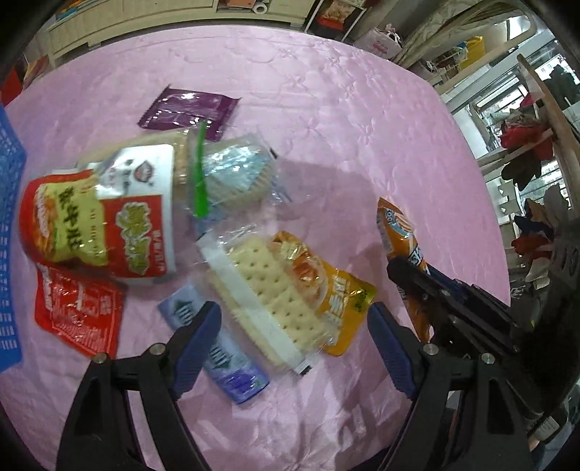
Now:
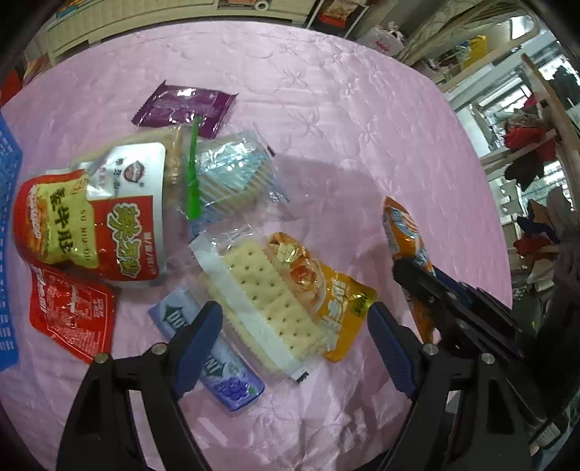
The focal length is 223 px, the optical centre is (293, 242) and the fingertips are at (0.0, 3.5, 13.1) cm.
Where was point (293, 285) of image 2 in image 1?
[297, 281]
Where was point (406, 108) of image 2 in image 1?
[404, 111]
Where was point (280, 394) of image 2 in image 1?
[284, 387]
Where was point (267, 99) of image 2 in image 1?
[269, 103]
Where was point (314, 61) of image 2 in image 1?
[313, 65]
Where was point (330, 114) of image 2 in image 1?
[330, 117]
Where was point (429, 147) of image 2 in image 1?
[426, 148]
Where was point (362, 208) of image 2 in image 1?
[360, 208]
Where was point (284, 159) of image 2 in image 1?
[286, 160]
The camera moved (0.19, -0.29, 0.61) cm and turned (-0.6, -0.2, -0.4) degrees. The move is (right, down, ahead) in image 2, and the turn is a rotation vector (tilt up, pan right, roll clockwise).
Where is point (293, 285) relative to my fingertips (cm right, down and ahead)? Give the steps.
Match in image 1: (297, 281)
Lens distortion: small
Corrected for the turn = (297, 281) rotated by (0.6, 0.2, 0.4) degrees = (298, 279)
Shift in y = 279 − 285 = -6 px, too small to triangulate
Depth ≈ 13.0 cm
Right of the camera = (x − centre x) × depth / focal length = (293 − 293) × 13.0 / 223 = 0.0 cm
Down from the camera = (y − centre y) × depth / focal length = (285 − 242) × 13.0 / 223 = 2.5 cm
From the fingertips = (right, down, depth) − fingertips = (0.0, 2.5, 13.0) − (0.0, 3.5, 13.1) = (0.0, -1.0, -0.1) cm
Between the fingers? yes
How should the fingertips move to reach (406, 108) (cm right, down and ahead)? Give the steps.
Match in image 1: (404, 111)
Lens distortion: too large to triangulate
Depth ≈ 21.8 cm
Right of the camera ≈ 14.4 cm
Down from the camera ≈ -17.0 cm
From the fingertips = (right, down, depth) − fingertips = (14.4, -17.0, 21.8) − (0.0, 3.5, 13.1) = (14.4, -20.5, 8.7) cm
Between the fingers? no
